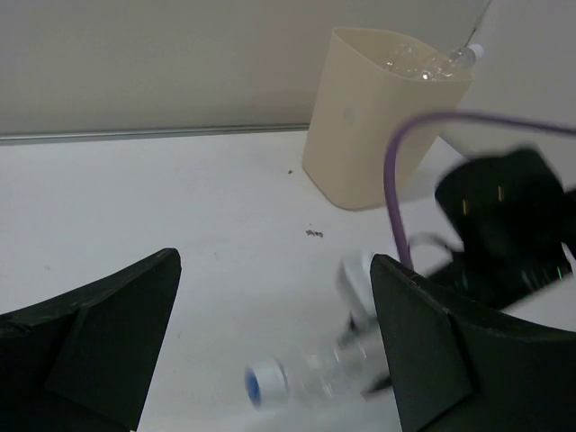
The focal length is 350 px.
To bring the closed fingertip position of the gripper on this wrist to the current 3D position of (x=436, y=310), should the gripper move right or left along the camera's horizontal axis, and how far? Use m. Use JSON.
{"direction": "right", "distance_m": 0.042}

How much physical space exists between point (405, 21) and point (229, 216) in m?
0.622

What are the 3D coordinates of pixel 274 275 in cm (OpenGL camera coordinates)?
(-2.0, -8.3, -51.8)

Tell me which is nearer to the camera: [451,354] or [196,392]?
[451,354]

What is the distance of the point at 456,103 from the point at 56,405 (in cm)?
62.9

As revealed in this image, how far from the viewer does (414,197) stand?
749mm

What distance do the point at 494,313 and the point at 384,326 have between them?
48 millimetres

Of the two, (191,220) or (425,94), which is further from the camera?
(191,220)

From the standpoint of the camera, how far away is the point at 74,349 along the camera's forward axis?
7.8 cm

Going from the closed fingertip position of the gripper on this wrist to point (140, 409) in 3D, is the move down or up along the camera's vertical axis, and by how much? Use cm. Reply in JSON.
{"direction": "down", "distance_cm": 4.5}

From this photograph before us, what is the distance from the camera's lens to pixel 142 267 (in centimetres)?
11.8

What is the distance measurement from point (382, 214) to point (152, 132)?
485 millimetres

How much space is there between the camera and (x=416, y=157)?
2.069ft

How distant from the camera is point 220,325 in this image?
44.4cm

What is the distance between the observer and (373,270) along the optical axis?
0.479 ft

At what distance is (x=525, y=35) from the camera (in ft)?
2.573

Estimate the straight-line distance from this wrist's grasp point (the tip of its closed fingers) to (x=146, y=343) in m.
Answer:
0.058

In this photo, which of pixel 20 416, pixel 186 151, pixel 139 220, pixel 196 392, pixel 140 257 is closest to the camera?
pixel 20 416

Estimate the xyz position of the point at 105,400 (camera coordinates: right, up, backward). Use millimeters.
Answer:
(-48, -47, -91)

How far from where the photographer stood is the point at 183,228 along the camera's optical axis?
54.4cm

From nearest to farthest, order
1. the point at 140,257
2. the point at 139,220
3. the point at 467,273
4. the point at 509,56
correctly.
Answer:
the point at 467,273
the point at 140,257
the point at 139,220
the point at 509,56

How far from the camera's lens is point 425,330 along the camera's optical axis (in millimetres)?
90

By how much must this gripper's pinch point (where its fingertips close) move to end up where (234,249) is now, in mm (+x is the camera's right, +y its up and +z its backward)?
(-75, -29, -387)

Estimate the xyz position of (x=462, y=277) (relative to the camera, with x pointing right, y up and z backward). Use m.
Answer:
(0.129, -0.043, -0.261)

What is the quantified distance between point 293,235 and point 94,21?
47.4 centimetres

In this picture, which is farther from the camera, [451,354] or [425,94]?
[425,94]
